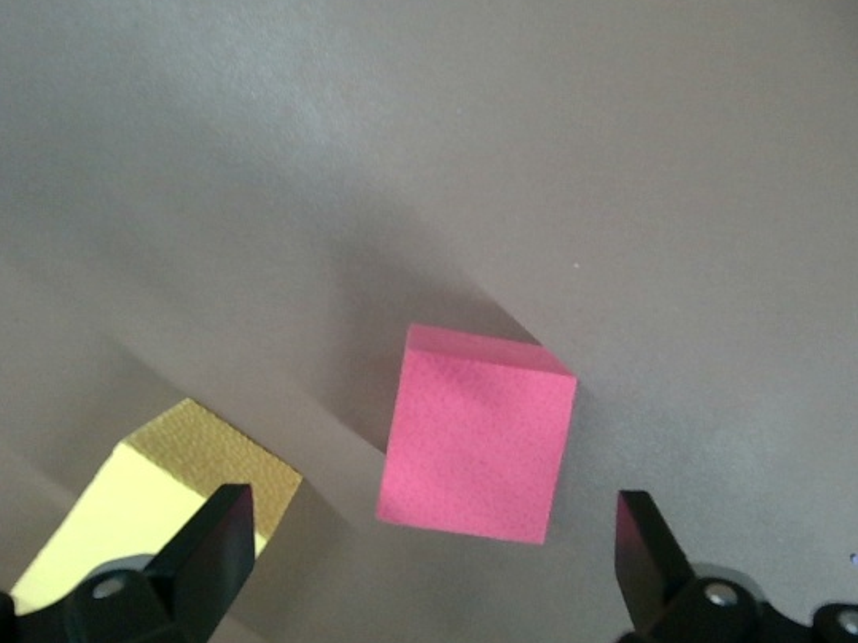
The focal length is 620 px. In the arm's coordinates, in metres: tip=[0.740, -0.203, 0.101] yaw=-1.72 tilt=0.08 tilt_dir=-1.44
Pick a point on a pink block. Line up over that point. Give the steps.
Pink block: pixel (478, 436)
Where the gripper would land: (434, 463)
Offset right in the image ≈ 0.016 m
Offset up in the image ≈ 0.008 m
Image right, in the arm's axes = (cos(yaw), sin(yaw)) = (cos(-1.72), sin(-1.72)) = (-0.149, -0.989)
Image up, in the arm's axes = (-sin(yaw), cos(yaw)) = (0.989, -0.149)
Move = offset right · image right + offset up · image up = 0.016 · (-0.149, -0.989) + 0.008 · (0.989, -0.149) = (0.006, -0.017) m
Target = tip + move = (0.740, -0.203) + (0.006, -0.017) = (0.746, -0.220) m
Length of the move = √(0.006² + (-0.017)²) = 0.018 m
Lined up to begin with (within 0.02 m)? 0.018 < 0.02, so yes
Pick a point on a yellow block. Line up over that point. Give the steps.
Yellow block: pixel (167, 465)
Where the gripper would land: (434, 463)
Offset right in the image ≈ -0.091 m
Offset up in the image ≈ 0.000 m
Image right, in the arm's axes = (cos(yaw), sin(yaw)) = (cos(-1.72), sin(-1.72)) = (-0.149, -0.989)
Image up, in the arm's axes = (-sin(yaw), cos(yaw)) = (0.989, -0.149)
Move = offset right · image right + offset up · image up = -0.091 · (-0.149, -0.989) + 0.000 · (0.989, -0.149) = (0.014, 0.090) m
Target = tip + move = (0.740, -0.203) + (0.014, 0.090) = (0.754, -0.113) m
Length of the move = √(0.014² + 0.090²) = 0.091 m
Lined up to begin with (within 0.02 m)? 0.091 ≥ 0.02, so no
